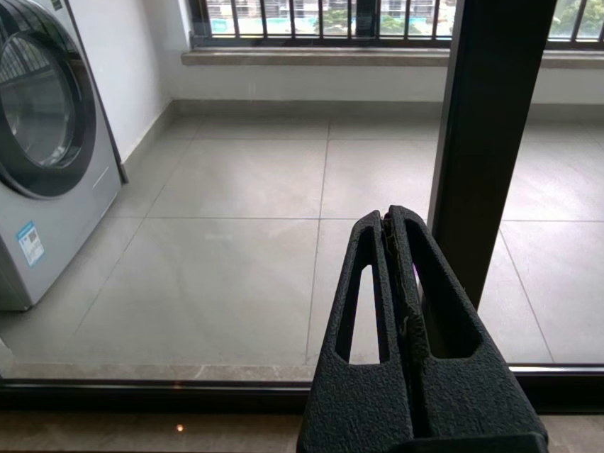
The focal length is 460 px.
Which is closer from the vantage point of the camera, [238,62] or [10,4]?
[10,4]

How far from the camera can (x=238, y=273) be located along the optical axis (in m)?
1.276

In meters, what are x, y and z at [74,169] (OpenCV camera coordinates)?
(-0.600, -0.149, 1.276)

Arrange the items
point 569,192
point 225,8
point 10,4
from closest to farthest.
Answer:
point 10,4 → point 569,192 → point 225,8

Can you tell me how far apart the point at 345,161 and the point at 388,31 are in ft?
2.475

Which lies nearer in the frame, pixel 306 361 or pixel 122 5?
pixel 306 361

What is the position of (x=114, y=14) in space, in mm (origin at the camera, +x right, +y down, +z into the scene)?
(-613, -699, 1583)

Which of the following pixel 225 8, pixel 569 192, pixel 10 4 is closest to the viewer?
pixel 10 4

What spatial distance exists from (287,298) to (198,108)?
114.1 centimetres

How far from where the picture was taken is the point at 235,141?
1.770 m

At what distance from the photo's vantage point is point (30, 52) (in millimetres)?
1106

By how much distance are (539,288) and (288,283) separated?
0.686m

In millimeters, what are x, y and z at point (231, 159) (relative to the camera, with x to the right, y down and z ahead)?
(-248, -239, 1687)

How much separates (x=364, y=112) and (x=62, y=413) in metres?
1.458

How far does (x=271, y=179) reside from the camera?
5.224ft

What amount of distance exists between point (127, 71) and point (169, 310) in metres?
0.944

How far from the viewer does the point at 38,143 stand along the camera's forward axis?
1.138 metres

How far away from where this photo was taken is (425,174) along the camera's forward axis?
5.171 ft

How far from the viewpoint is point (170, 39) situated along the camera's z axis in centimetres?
196.7

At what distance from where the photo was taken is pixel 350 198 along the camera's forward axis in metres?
1.495

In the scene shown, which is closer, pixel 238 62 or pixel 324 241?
pixel 324 241

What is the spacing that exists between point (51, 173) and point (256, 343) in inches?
26.06

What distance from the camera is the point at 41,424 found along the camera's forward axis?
3.176 ft
